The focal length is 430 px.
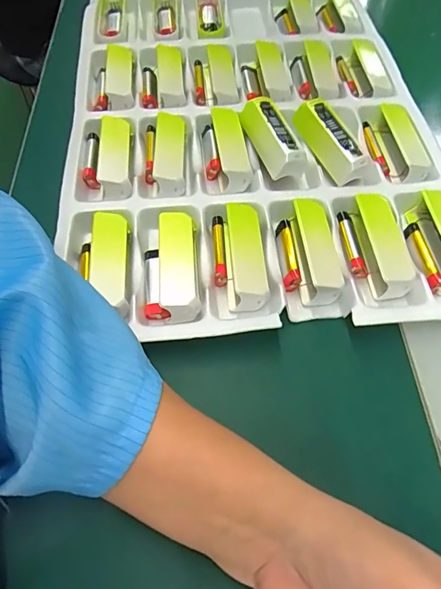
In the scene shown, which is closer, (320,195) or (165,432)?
(165,432)

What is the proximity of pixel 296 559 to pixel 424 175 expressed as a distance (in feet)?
1.009

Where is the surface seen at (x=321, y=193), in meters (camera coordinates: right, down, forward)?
(0.079, -0.080, 0.340)

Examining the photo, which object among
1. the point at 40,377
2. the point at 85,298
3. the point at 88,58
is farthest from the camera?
the point at 88,58

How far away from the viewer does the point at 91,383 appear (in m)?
0.207

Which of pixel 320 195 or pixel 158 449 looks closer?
pixel 158 449

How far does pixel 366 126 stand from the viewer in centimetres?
39.2

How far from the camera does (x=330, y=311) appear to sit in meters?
0.305

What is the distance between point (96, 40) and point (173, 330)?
1.161 ft

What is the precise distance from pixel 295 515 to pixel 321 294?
0.513ft

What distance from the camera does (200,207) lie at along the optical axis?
333mm

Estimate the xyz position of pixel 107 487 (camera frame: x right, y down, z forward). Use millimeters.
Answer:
(-55, 95, 213)

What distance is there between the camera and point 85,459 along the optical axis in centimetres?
20.2

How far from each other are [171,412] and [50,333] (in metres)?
0.071

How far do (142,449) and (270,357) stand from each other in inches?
4.76

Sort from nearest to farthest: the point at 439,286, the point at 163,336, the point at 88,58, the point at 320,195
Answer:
the point at 163,336, the point at 439,286, the point at 320,195, the point at 88,58

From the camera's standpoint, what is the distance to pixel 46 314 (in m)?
0.200

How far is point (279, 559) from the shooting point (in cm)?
18.9

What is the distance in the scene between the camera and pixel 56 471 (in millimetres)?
204

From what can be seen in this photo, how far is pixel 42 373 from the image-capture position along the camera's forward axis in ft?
0.650

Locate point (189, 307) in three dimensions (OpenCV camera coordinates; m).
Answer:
(-0.021, 0.009, 0.286)

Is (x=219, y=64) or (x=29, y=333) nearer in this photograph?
(x=29, y=333)

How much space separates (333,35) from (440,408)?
39.5 cm
